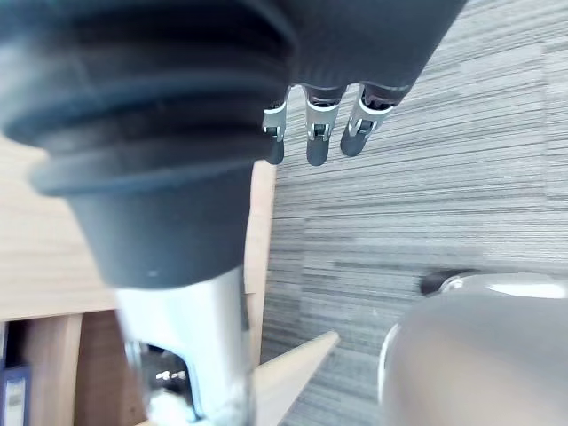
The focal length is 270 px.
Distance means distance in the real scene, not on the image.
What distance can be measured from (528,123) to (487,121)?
6.7 centimetres

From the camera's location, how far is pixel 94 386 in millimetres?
458

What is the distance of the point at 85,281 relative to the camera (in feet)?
1.320

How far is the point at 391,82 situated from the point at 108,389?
2.043 feet

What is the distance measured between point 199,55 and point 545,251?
0.657 m

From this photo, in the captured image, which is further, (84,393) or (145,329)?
(84,393)

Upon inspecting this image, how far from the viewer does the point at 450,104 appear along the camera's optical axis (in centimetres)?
58.6

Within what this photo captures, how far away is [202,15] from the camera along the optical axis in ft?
0.140

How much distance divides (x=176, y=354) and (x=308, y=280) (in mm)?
690

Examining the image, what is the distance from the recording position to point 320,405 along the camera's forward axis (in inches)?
25.99

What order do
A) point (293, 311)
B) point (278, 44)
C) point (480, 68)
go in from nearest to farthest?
point (278, 44), point (480, 68), point (293, 311)

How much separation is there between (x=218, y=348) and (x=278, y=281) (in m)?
0.734

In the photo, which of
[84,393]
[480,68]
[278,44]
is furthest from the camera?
[480,68]

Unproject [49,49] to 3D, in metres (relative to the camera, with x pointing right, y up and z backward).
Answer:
(-0.035, 0.027, -0.040)

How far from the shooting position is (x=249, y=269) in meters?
0.777

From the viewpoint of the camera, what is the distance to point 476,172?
0.543m

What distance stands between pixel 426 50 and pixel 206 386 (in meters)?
0.106

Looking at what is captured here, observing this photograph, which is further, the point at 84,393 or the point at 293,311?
the point at 293,311

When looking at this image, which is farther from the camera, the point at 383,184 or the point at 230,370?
the point at 383,184

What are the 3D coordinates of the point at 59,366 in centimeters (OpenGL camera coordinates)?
(-34.1, -22.6, -42.2)

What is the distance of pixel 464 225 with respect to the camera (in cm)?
54.2

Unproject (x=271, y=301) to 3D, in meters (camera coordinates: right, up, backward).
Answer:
(-0.014, -0.229, -0.787)

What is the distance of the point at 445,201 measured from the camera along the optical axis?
0.567 m
